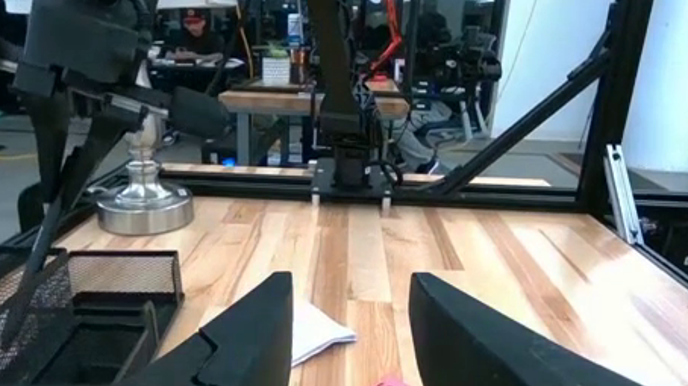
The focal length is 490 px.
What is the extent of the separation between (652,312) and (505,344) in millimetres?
514

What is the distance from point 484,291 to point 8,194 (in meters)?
3.891

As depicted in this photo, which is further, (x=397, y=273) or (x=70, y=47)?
(x=397, y=273)

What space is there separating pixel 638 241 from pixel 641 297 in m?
0.175

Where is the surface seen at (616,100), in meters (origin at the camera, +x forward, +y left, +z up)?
(0.732, -0.388, 0.132)

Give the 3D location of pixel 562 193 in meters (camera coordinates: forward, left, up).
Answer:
(0.837, -0.360, -0.001)

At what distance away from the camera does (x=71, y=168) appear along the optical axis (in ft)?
1.059

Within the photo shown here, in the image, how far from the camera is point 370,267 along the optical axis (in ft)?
1.856

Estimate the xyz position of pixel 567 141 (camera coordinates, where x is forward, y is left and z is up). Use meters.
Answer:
(5.012, -2.194, 0.504)

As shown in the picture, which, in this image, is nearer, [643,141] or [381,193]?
[381,193]

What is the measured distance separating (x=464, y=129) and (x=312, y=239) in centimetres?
210.3

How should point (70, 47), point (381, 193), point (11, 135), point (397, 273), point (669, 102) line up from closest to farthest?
1. point (70, 47)
2. point (397, 273)
3. point (381, 193)
4. point (669, 102)
5. point (11, 135)

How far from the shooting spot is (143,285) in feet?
1.484

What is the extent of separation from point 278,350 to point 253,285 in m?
0.444

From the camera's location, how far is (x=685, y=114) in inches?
164.12

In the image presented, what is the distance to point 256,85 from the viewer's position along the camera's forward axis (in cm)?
265.6

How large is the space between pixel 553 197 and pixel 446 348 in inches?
31.48

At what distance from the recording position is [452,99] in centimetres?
251.4

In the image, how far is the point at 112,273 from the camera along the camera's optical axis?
446mm

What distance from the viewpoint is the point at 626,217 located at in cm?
70.3

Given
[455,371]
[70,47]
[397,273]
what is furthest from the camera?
[397,273]

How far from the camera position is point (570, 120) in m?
5.102

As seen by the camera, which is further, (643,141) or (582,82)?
(643,141)
